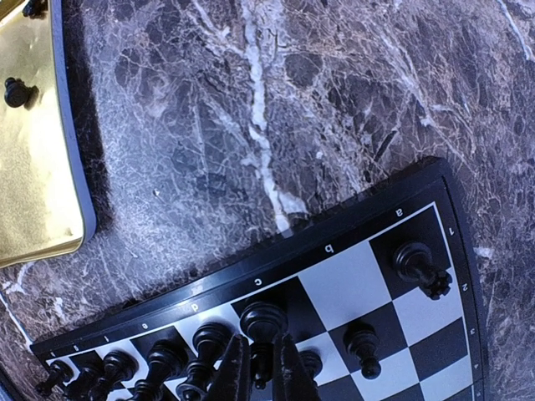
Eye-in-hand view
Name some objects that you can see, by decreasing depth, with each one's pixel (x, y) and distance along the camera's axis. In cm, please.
- gold tray: [47, 210]; 13.7 cm
- black chess piece: [59, 372]; 13.4 cm
- black chess piece: [90, 373]; 13.0 cm
- black chess piece: [119, 366]; 12.4 cm
- black chess piece: [165, 360]; 12.0 cm
- black chess piece: [211, 341]; 11.3 cm
- black and white chessboard: [337, 272]; 11.1 cm
- black chess piece: [361, 341]; 11.0 cm
- black chess piece: [262, 322]; 10.7 cm
- black chess piece: [413, 261]; 9.8 cm

